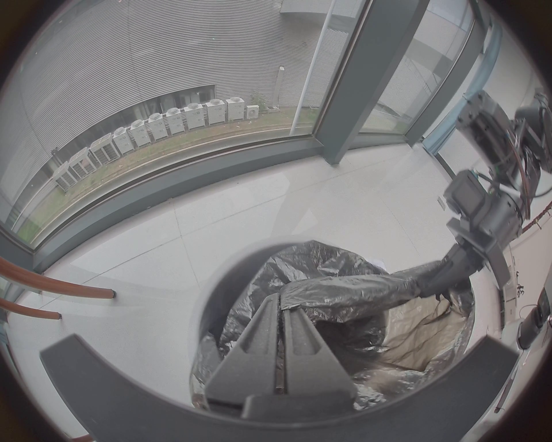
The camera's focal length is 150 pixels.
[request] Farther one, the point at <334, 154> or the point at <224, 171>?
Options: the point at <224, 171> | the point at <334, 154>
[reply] the point at <334, 154>
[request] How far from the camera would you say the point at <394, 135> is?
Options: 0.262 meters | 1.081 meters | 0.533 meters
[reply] 1.081 meters
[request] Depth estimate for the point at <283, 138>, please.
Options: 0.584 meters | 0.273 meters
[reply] 0.584 meters
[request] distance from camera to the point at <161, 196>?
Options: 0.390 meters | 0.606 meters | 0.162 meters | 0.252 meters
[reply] 0.390 meters
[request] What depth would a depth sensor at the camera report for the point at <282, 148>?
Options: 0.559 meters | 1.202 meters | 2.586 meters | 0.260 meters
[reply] 0.559 meters
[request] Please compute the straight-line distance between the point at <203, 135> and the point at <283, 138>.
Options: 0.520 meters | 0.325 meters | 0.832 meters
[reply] 0.325 meters
